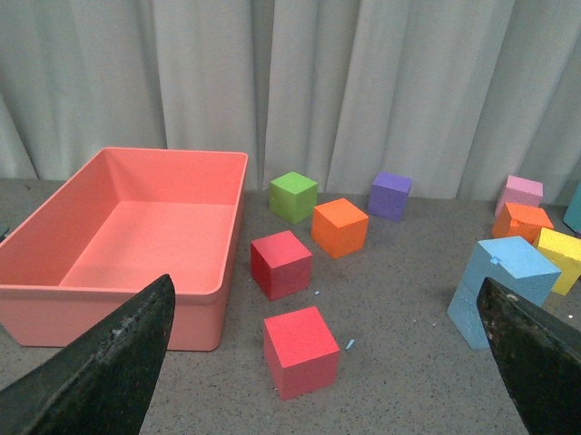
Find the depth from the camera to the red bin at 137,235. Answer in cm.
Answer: The camera is 57.8 cm from the red bin at 137,235.
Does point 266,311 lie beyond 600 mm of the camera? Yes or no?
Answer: No.
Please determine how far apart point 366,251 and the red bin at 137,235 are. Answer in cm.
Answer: Close to 36.7 cm.
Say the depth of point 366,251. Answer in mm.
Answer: That's 581 mm.
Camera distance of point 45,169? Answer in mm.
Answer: Roughly 729 mm.
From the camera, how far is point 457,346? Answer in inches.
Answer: It's about 17.0 in away.
